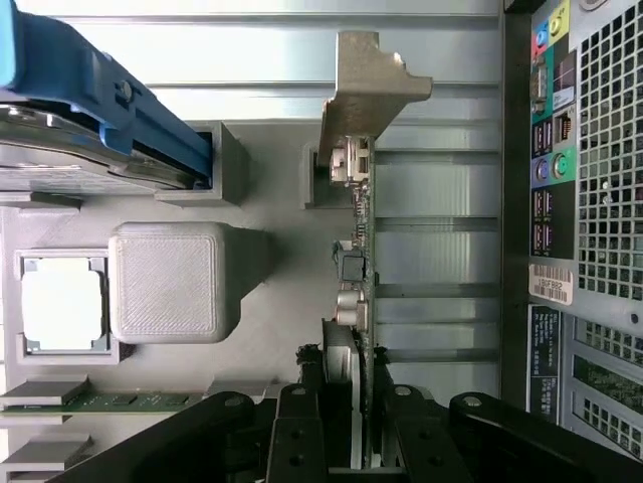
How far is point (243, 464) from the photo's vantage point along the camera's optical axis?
9.7 centimetres

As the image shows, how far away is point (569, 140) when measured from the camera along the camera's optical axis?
0.607 feet

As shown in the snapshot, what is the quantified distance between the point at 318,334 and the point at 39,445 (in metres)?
0.175

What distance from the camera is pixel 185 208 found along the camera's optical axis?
0.754 feet

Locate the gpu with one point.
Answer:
(359,236)

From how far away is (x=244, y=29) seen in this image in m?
0.232

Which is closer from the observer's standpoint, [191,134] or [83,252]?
[191,134]

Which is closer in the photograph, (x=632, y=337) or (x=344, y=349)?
(x=344, y=349)

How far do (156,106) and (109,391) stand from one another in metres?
0.182

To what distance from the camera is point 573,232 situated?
7.21 inches

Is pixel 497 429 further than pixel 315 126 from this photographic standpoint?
No

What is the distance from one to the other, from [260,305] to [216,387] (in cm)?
5.2

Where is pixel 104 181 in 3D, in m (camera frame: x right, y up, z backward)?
(-0.088, 0.026, -0.160)

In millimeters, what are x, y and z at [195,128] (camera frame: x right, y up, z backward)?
(-60, 57, -190)

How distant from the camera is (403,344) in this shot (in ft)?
0.785

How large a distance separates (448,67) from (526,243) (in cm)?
11.1

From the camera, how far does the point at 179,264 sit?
90 millimetres

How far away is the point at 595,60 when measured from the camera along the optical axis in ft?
0.553
